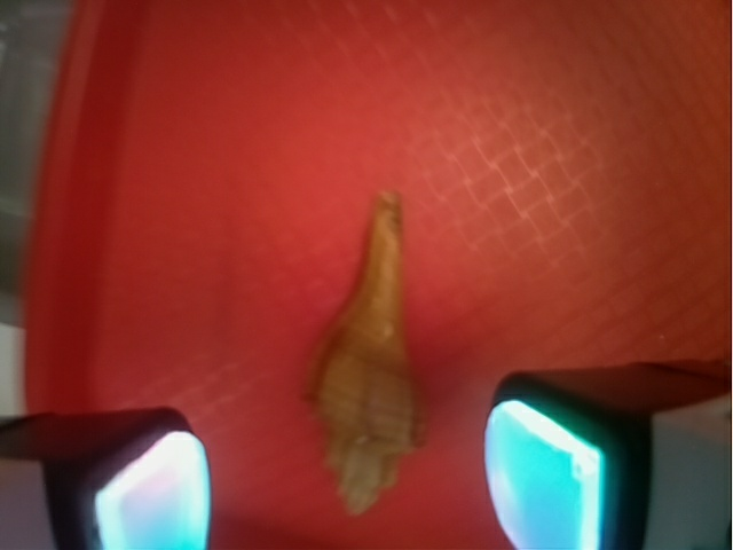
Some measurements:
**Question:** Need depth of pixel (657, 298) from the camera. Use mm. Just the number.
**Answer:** 116

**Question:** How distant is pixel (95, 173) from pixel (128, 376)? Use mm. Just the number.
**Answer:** 75

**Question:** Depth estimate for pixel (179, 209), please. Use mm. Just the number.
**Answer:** 130

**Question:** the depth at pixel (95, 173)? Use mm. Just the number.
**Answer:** 126

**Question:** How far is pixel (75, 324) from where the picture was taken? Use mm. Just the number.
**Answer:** 131

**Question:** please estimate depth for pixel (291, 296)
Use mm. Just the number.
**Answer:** 129

